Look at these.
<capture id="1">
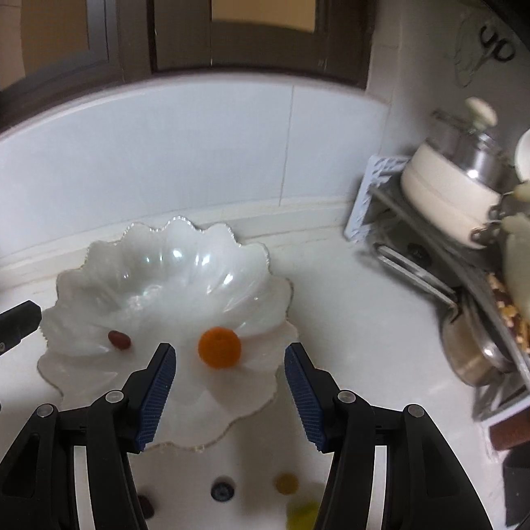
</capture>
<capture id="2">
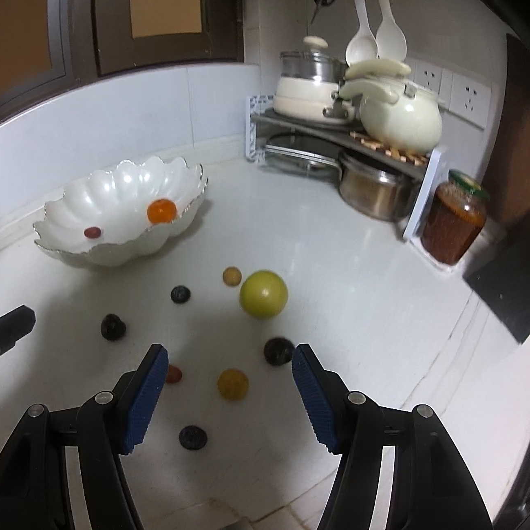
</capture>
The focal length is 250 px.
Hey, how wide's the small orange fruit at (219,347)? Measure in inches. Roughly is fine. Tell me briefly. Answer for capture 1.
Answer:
roughly 2in
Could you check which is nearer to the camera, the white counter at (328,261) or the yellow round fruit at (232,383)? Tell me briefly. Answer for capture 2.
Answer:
The yellow round fruit, by the look of it.
